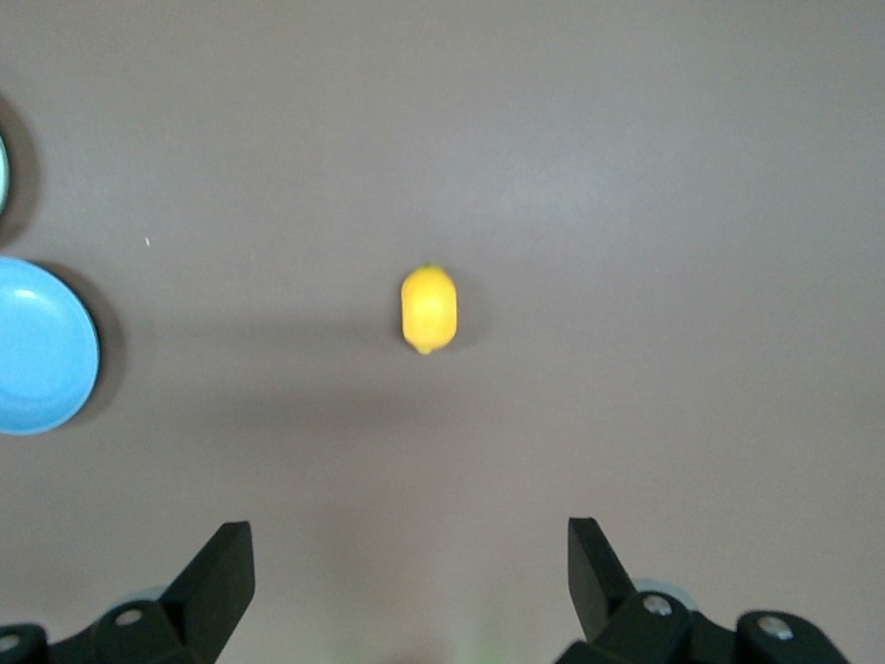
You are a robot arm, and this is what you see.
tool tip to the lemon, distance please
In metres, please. roughly 0.394 m
